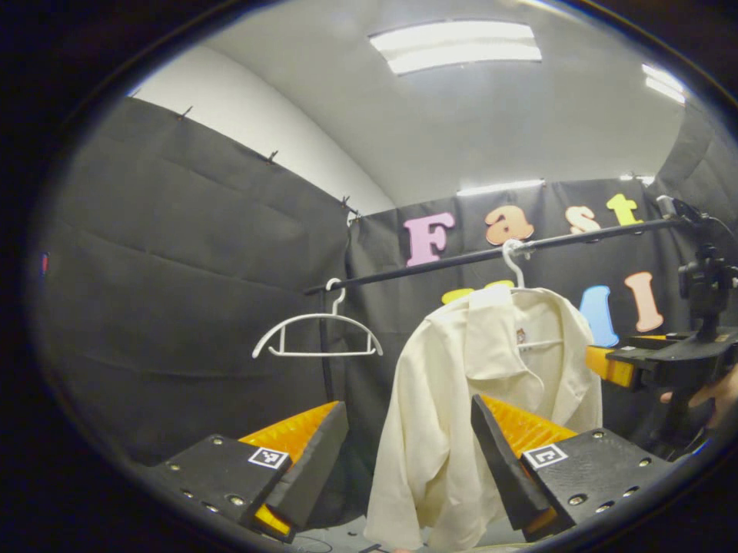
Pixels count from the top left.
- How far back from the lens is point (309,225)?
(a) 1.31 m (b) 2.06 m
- (a) 1.31 m
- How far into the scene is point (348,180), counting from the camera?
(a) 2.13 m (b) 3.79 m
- (a) 2.13 m
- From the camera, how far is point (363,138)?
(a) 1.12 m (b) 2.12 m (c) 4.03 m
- (b) 2.12 m
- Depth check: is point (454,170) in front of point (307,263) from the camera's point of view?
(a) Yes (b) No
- (b) No
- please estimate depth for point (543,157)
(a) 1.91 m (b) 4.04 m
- (a) 1.91 m
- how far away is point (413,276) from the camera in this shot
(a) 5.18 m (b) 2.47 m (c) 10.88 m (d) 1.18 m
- (d) 1.18 m
